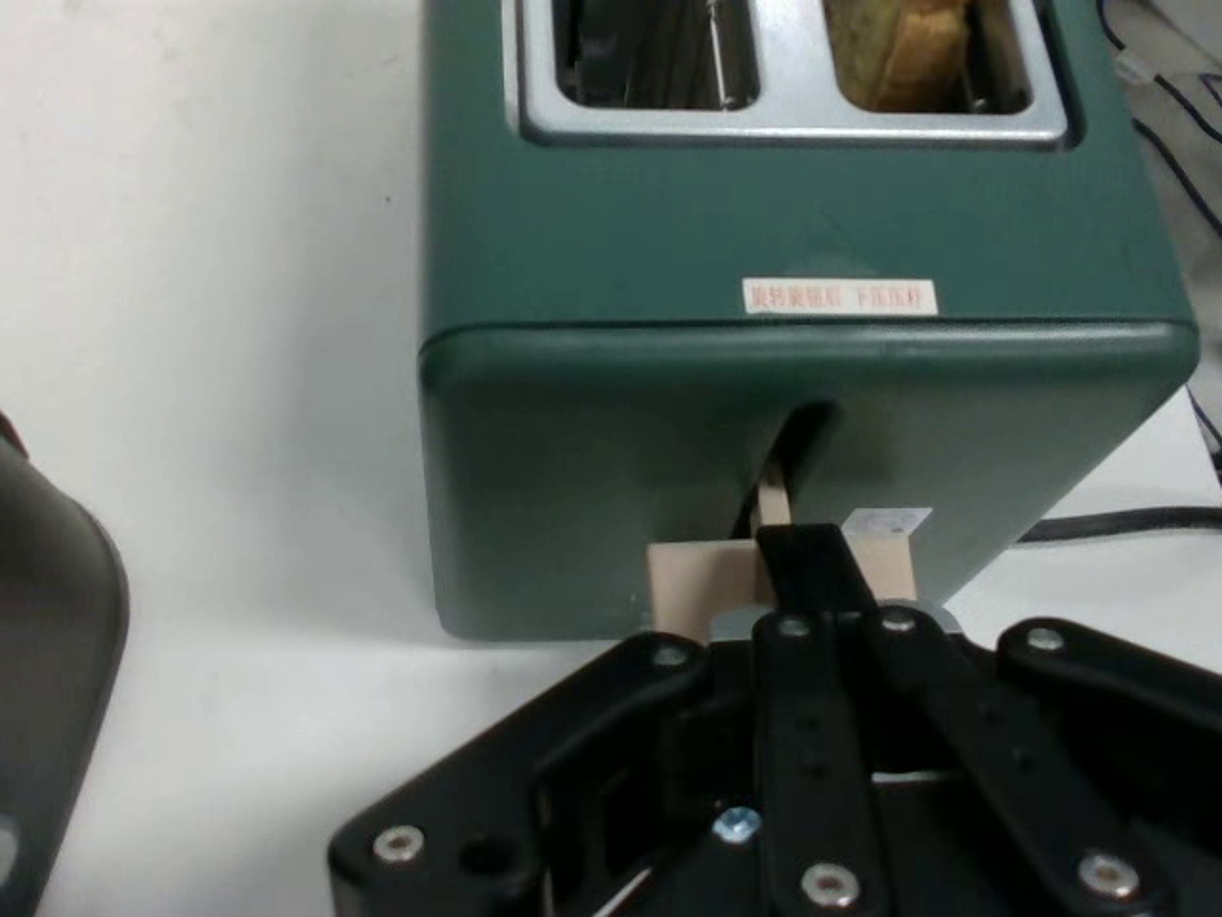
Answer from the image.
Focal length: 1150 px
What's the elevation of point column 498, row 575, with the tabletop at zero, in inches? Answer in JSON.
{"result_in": 2.8}
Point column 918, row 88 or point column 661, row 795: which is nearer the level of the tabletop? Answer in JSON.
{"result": "point column 918, row 88"}
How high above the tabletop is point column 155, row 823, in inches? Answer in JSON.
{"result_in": 0.0}
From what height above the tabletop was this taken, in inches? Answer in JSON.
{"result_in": 12.7}
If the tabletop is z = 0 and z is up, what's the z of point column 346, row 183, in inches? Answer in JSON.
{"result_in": 0.0}
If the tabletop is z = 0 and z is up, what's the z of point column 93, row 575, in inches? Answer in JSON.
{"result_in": 1.1}
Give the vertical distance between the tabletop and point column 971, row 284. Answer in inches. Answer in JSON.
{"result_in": 6.7}
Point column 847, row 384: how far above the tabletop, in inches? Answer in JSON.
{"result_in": 6.4}
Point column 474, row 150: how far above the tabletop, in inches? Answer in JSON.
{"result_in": 6.6}
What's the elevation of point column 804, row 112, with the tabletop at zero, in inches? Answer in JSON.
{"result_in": 6.7}
